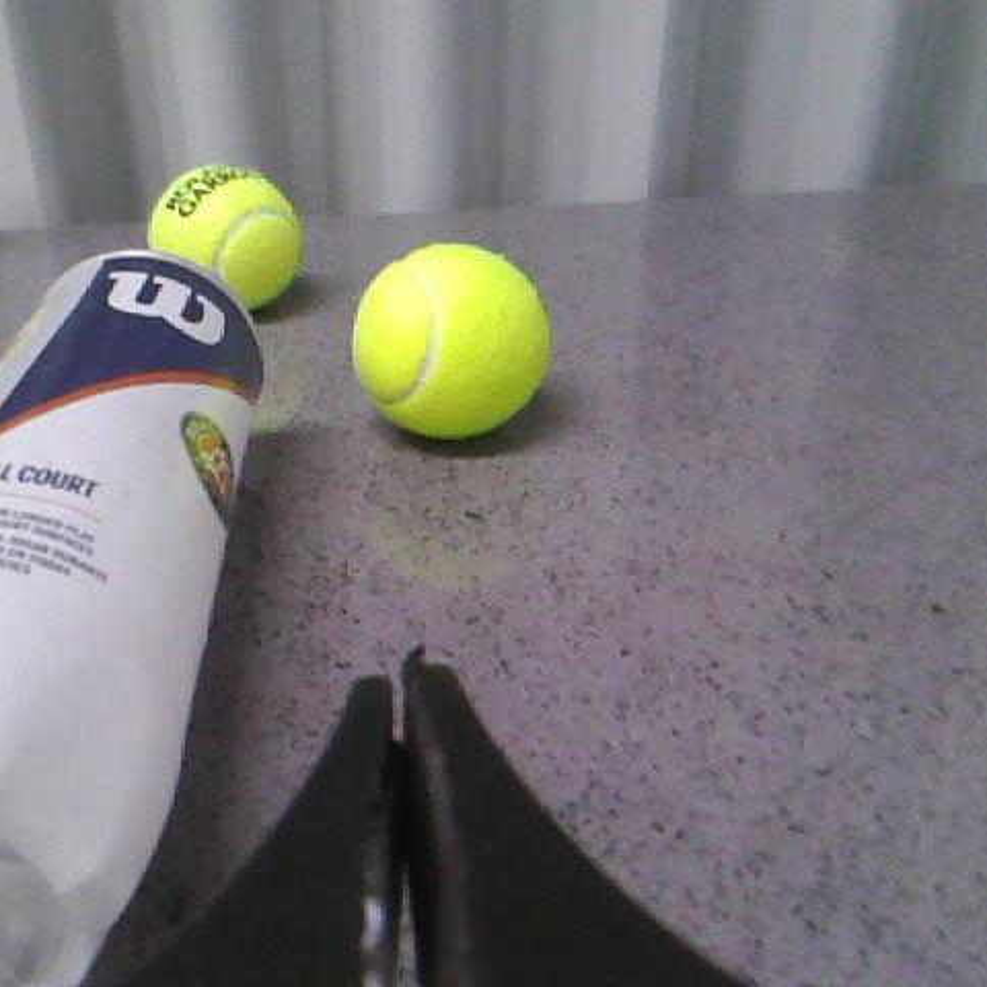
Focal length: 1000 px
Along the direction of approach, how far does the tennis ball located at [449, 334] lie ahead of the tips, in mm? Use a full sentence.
In the gripper's forward direction, the gap from the tips to the tennis ball located at [449, 334] measures 206 mm.
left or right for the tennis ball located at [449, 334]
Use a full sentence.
Relative to the end effector, the tennis ball located at [449, 334] falls on the right.
